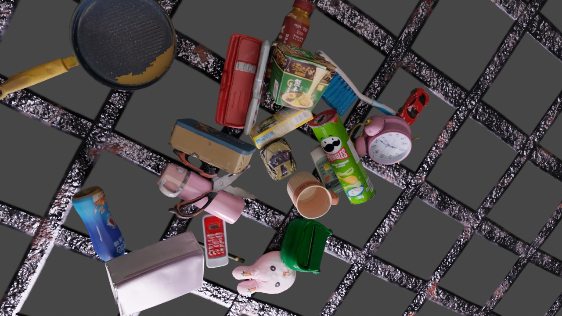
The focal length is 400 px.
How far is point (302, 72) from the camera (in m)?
0.759
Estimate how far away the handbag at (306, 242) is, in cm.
101.0
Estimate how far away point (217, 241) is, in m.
0.969
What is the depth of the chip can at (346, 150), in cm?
95.0
